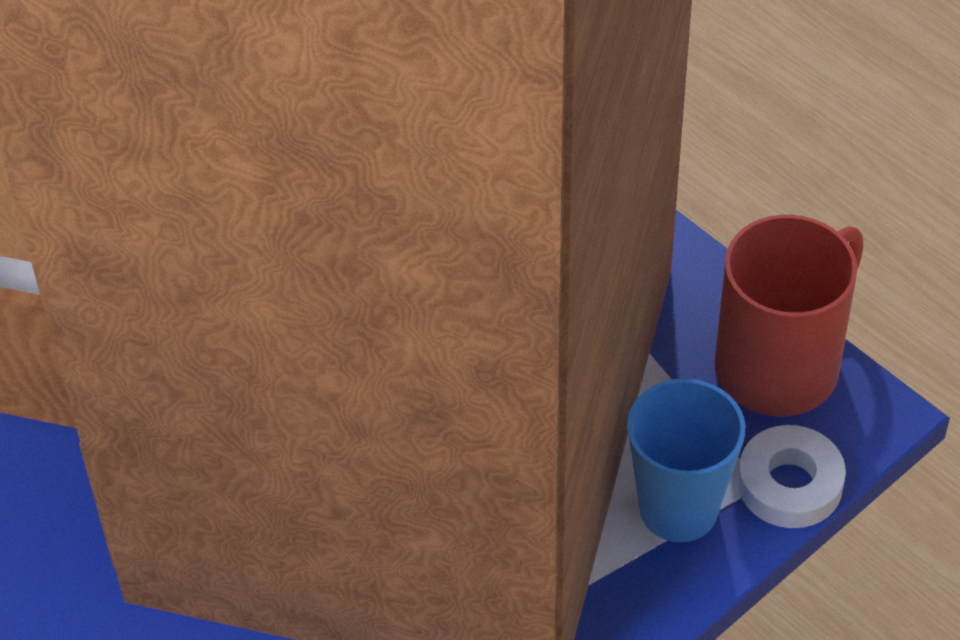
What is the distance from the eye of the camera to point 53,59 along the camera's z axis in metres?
1.07

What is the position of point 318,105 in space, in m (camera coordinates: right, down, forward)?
(-0.074, -0.099, 1.050)

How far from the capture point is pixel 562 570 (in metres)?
1.33

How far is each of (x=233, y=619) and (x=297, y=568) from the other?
9.6 cm

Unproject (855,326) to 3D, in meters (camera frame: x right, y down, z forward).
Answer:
(0.389, 0.007, 2.368)

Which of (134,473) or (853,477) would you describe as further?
(853,477)

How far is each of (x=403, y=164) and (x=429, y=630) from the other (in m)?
0.43

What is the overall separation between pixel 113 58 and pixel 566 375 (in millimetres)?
286

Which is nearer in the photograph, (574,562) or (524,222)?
(524,222)

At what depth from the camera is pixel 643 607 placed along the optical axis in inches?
58.12

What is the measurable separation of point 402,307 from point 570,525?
225 millimetres

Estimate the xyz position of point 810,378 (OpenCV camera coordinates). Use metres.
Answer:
(0.222, 0.039, 1.537)

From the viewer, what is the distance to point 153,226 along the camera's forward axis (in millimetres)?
1155

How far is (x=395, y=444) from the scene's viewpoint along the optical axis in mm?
1256

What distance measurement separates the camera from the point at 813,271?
1.56 metres

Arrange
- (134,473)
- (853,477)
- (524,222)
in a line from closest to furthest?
(524,222) → (134,473) → (853,477)

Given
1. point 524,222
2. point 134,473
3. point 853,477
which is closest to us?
point 524,222

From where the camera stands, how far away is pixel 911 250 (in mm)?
2428

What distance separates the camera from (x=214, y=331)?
47.83 inches

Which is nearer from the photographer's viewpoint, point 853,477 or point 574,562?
point 574,562

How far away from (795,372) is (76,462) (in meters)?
0.49

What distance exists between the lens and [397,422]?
123.9 cm

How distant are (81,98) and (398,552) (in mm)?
381
